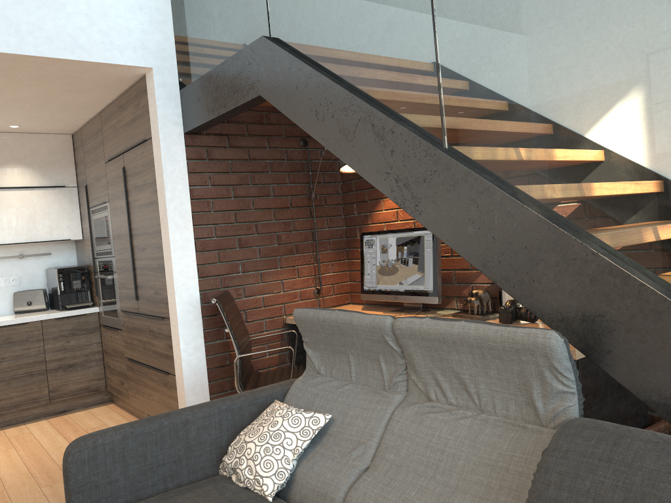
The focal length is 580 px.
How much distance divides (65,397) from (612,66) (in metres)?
4.79

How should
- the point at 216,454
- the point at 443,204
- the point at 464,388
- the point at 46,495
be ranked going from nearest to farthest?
the point at 464,388 < the point at 443,204 < the point at 216,454 < the point at 46,495

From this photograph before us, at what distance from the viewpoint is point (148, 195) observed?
380 cm

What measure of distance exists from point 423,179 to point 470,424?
828 mm

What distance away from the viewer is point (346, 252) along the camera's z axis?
438 centimetres

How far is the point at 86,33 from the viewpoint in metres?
3.31

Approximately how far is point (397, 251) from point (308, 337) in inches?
53.7

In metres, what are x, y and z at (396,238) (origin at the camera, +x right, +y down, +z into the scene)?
(0.39, -0.08, 3.71)

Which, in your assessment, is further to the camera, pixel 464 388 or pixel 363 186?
pixel 363 186

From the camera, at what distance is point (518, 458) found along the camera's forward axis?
1566 millimetres

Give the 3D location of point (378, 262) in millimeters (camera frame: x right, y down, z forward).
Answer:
(284, 76, 3848)

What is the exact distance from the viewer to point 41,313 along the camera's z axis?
4.92 m

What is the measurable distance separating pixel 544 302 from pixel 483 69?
0.75 meters

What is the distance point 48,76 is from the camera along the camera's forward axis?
352 centimetres

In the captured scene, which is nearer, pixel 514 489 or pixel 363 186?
pixel 514 489

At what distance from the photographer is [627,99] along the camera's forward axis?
1.49 meters

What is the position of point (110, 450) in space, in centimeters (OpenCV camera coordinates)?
(-80, 71, 207)

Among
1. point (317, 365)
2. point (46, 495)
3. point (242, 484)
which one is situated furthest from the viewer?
point (46, 495)

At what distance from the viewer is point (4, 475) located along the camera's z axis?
3.56 meters

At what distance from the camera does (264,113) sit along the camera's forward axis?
4005 mm

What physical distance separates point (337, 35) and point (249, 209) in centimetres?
172

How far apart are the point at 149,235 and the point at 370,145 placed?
2.14 m

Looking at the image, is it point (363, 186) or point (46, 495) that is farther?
point (363, 186)
